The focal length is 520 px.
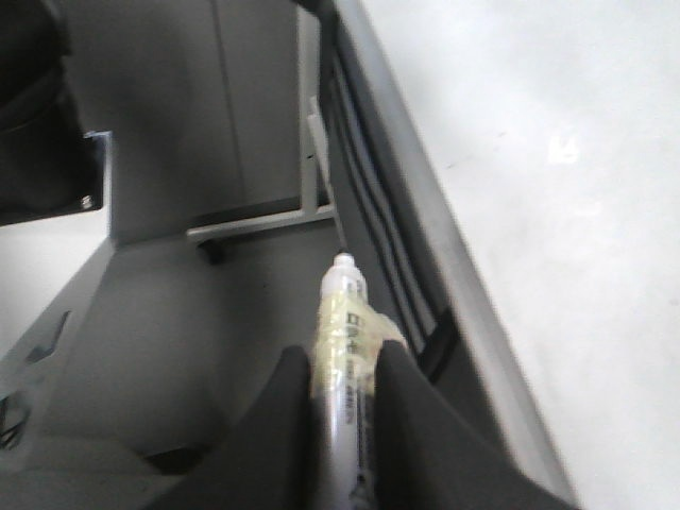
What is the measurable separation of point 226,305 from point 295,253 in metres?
0.211

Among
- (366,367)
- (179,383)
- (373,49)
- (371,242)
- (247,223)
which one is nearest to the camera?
(366,367)

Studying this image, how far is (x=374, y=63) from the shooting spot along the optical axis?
0.359 metres

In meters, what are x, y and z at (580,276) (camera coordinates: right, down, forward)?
(0.105, 0.015, 0.232)

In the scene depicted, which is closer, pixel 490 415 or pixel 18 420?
pixel 490 415

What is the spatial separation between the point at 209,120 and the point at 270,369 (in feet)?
1.798

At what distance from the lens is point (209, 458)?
0.073 meters

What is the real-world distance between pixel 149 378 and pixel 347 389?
1.184 metres

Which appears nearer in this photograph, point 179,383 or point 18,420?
point 18,420

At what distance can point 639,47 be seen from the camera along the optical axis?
239 mm

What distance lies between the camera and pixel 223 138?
1.078 metres

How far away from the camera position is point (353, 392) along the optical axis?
3.89 inches

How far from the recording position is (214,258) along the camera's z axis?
4.265 feet

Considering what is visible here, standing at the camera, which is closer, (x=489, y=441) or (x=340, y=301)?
(x=340, y=301)

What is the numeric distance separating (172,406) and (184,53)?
0.724 meters

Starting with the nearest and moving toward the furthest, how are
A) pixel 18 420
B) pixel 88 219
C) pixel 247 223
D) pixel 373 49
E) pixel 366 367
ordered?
pixel 366 367 → pixel 373 49 → pixel 88 219 → pixel 18 420 → pixel 247 223

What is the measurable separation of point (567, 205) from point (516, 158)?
0.127 feet

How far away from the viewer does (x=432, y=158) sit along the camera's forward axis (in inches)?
11.98

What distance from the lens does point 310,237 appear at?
1329mm

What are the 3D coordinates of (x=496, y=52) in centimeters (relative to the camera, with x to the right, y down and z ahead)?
(8.5, -10.7, 29.3)

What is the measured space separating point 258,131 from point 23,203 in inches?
28.20

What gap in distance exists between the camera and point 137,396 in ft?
3.759

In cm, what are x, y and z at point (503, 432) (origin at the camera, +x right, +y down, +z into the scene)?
(7.1, 8.4, 23.3)
